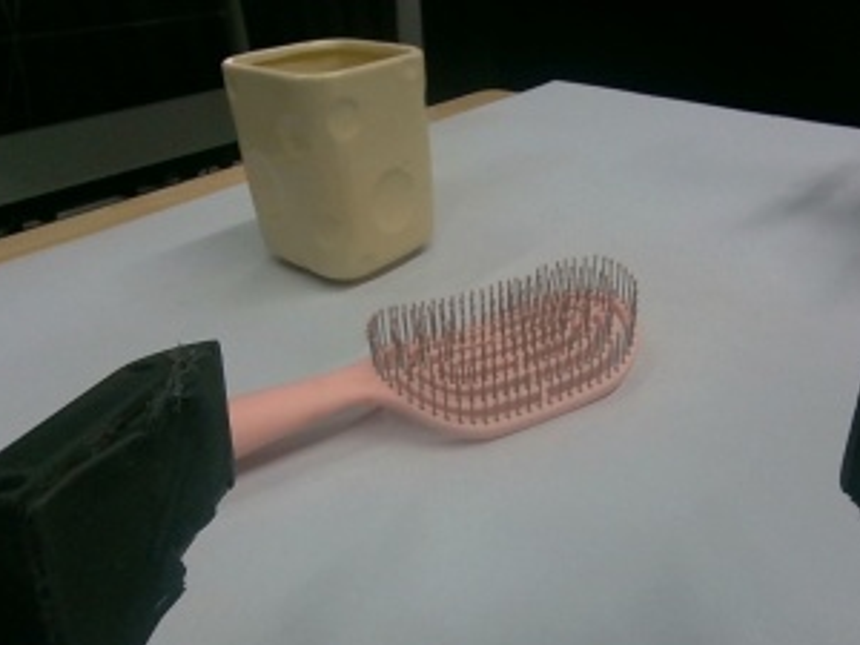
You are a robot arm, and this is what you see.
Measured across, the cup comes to 97 mm.
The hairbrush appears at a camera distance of 266 mm.
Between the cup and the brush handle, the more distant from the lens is the cup.
